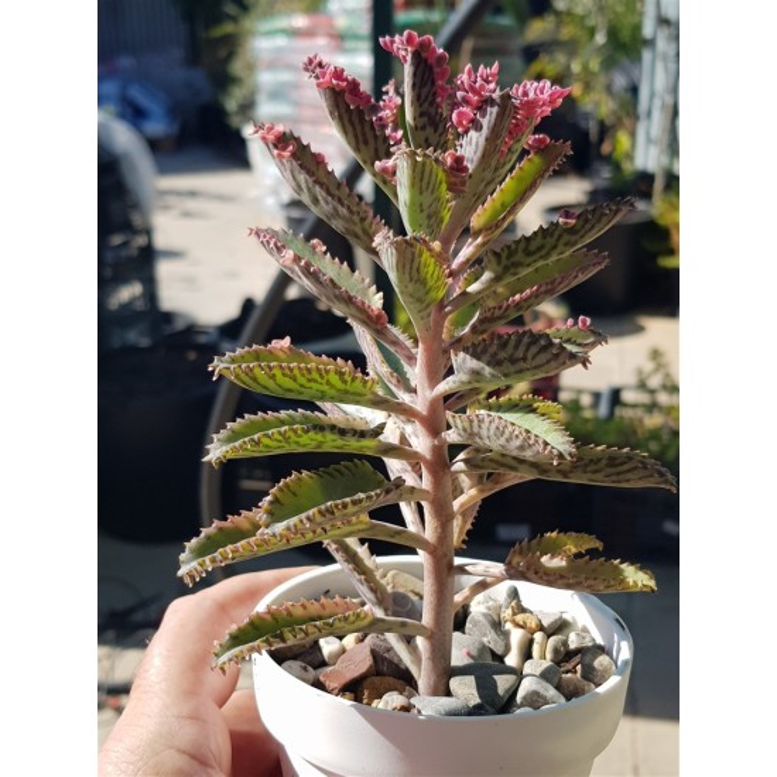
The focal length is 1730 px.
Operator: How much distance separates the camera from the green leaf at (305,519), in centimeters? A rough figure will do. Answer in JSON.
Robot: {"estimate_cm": 49}
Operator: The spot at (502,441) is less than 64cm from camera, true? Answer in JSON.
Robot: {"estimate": true}
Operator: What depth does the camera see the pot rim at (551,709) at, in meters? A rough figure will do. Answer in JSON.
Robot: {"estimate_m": 0.52}
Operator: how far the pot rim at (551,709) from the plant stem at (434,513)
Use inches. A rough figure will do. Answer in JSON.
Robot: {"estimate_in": 3}
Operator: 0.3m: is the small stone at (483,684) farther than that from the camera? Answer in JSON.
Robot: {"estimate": true}
